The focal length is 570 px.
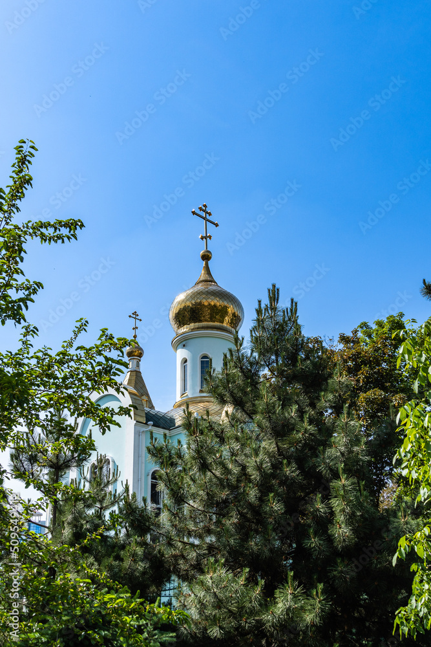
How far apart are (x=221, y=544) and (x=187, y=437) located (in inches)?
61.2

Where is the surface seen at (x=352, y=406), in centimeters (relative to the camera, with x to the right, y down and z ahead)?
(214, 130, 887)

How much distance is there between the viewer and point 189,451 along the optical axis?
8.13 m

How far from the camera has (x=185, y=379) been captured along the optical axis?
67.6 ft

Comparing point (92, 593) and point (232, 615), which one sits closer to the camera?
point (92, 593)

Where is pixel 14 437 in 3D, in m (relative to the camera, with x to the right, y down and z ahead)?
(-1.69, 0.95, 4.78)

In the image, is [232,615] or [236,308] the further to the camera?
[236,308]

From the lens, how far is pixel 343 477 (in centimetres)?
686

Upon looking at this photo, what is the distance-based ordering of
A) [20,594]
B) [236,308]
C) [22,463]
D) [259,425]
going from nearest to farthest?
[20,594], [259,425], [22,463], [236,308]

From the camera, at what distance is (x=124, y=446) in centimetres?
1719

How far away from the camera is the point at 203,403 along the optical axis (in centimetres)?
1895

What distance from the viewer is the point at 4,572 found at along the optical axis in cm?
438

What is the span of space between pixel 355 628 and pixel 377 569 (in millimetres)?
1105

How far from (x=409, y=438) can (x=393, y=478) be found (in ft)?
12.5

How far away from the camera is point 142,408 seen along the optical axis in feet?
58.1

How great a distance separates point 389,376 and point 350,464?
6.05m

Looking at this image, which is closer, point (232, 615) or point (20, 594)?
point (20, 594)

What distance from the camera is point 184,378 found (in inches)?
813

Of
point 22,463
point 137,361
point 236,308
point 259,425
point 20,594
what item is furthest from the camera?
point 137,361

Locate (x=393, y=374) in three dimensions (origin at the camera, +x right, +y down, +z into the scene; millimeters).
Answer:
(4060, 1174, 12969)

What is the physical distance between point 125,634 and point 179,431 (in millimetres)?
13395

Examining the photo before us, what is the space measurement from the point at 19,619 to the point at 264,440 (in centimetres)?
406

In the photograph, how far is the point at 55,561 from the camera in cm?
470
